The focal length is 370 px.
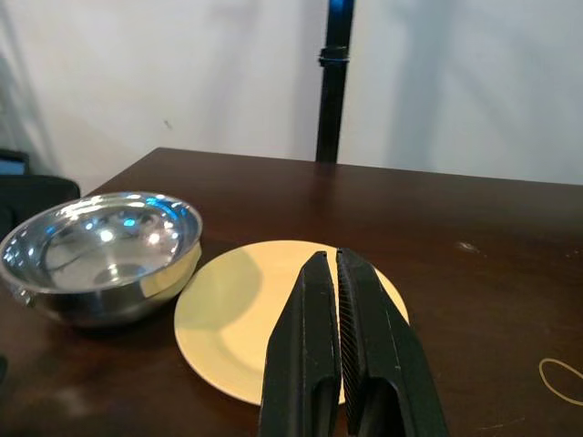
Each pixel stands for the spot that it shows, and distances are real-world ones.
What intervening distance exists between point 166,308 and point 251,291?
0.079 m

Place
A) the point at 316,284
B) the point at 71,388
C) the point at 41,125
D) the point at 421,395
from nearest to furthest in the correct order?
1. the point at 421,395
2. the point at 316,284
3. the point at 71,388
4. the point at 41,125

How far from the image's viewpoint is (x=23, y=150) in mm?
1182

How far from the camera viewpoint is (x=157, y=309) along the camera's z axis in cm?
31.1

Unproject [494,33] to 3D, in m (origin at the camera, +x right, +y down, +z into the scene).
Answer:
(0.462, -0.413, 0.833)

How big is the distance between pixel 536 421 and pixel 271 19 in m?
0.908

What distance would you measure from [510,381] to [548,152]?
863 millimetres

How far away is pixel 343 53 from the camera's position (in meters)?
0.710

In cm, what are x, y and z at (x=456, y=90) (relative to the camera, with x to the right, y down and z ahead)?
(40.6, -30.5, 89.9)

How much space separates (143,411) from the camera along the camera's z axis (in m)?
0.251

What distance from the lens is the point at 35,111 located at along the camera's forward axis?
1113mm

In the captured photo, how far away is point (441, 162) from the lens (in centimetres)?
99.2

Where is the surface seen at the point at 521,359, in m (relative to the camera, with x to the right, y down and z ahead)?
(0.188, 0.118, 0.300)

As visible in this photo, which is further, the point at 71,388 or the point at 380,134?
the point at 380,134

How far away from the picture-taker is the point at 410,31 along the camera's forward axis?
33.77 inches

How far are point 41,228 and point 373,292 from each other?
34.8 cm

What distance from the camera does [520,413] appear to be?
25.9 cm

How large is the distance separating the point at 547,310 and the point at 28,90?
1.340 metres

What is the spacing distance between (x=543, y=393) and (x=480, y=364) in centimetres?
4.3

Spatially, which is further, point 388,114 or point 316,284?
point 388,114

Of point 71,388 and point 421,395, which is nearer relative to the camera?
point 421,395

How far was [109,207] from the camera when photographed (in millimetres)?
372

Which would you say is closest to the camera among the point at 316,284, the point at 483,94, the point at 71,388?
the point at 316,284
